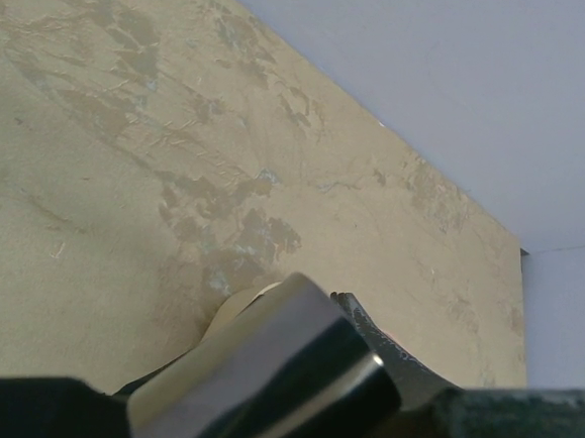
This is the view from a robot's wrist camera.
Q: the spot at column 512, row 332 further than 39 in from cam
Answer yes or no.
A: No.
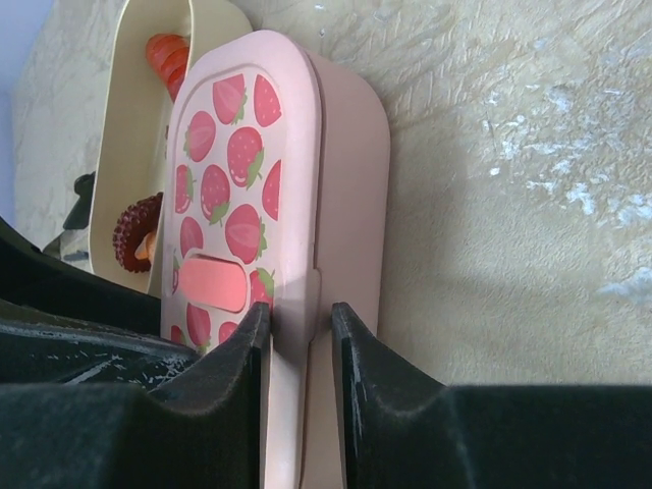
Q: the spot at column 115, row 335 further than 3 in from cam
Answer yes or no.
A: Yes.
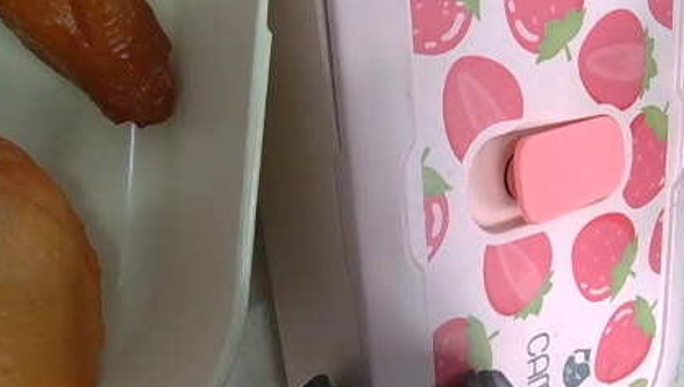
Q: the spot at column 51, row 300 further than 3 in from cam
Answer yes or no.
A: Yes.
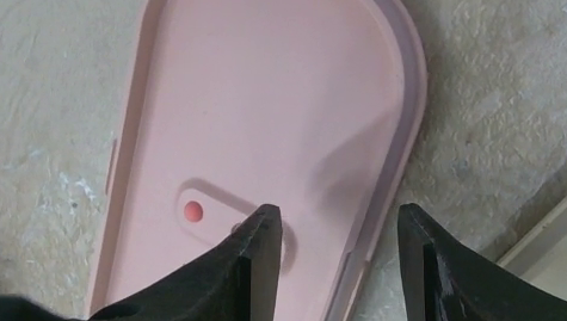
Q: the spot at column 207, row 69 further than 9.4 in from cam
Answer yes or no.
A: No.
